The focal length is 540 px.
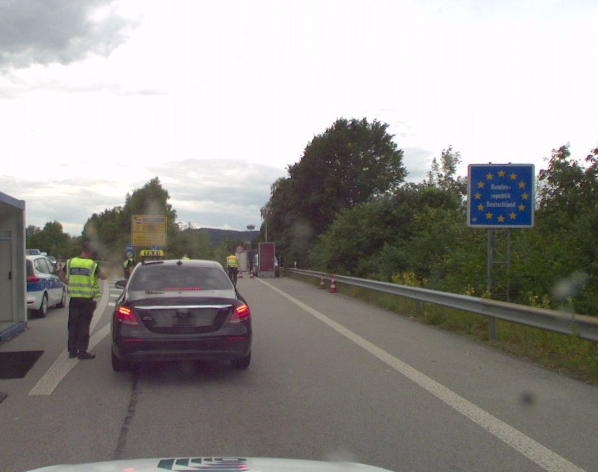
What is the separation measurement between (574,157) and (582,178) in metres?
2.90

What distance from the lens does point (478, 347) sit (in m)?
9.49

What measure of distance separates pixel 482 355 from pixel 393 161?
1413 inches

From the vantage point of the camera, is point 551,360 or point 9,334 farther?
point 9,334

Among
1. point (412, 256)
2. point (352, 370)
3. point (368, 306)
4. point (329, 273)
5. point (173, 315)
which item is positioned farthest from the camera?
point (329, 273)

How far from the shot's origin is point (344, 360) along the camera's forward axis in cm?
797

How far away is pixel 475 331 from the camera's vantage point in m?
11.2

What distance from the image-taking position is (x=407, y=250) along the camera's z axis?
74.9 ft

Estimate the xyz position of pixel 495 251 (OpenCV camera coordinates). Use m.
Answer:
(5.74, 0.50, 17.95)

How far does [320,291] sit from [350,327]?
1190cm

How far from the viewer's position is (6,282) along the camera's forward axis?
437 inches

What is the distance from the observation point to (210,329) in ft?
20.5

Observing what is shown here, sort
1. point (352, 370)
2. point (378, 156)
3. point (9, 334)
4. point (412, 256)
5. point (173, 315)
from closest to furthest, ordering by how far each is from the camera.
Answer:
point (173, 315) < point (352, 370) < point (9, 334) < point (412, 256) < point (378, 156)

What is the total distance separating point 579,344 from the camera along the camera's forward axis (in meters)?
7.92

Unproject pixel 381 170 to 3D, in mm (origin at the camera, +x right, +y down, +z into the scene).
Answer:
(5724, -4808, 43002)

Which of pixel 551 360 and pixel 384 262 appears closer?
pixel 551 360

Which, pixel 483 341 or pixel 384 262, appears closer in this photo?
pixel 483 341

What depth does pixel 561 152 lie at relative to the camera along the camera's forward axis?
14952mm

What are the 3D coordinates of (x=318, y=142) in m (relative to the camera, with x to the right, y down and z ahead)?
(1.11, -7.01, 42.75)

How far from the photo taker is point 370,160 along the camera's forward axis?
1703 inches

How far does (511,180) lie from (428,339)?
5.65 metres

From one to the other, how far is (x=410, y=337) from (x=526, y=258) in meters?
7.17

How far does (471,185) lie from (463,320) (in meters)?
3.72
